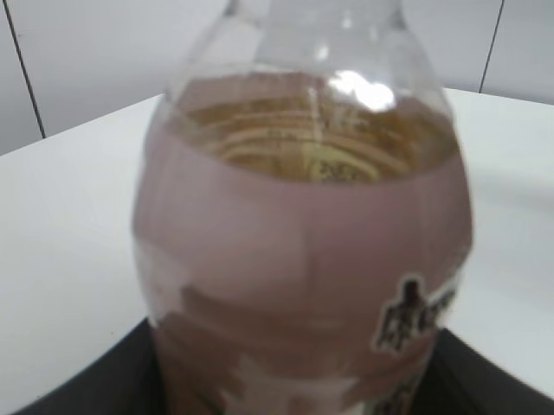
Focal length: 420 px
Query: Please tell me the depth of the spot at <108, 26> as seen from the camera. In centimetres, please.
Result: Approximately 50.6 centimetres.
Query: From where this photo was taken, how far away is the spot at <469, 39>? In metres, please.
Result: Approximately 0.550 metres.
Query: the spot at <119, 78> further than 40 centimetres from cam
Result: Yep.
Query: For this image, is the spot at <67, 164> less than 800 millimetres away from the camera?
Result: Yep.
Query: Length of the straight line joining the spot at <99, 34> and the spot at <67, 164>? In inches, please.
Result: Approximately 7.7 inches.
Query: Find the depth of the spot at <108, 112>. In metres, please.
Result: Approximately 0.544 metres.
